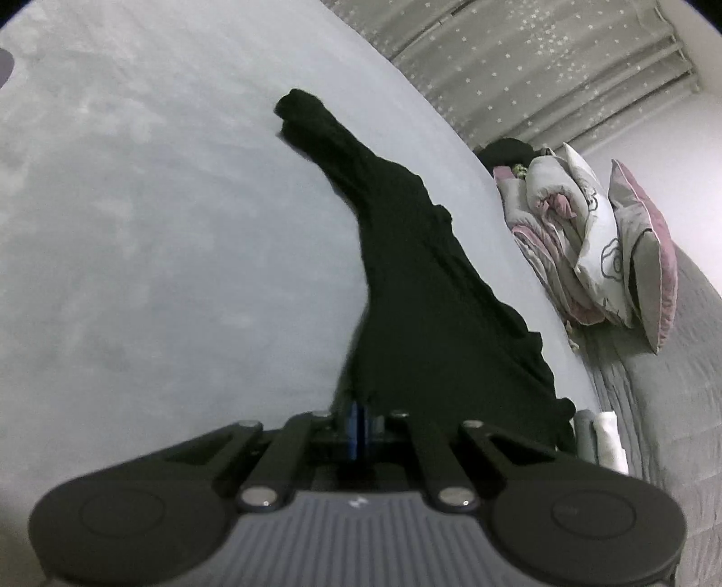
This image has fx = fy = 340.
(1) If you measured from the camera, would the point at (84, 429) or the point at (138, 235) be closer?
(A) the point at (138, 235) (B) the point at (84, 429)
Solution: (B) the point at (84, 429)
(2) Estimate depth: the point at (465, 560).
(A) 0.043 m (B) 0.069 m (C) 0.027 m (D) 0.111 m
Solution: (A) 0.043 m
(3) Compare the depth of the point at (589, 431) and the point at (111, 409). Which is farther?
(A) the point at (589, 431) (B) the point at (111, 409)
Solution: (A) the point at (589, 431)
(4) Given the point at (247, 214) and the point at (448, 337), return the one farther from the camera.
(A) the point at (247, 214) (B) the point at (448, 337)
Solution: (B) the point at (448, 337)
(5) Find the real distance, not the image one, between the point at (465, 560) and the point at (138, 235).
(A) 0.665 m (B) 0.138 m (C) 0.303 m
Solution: (B) 0.138 m
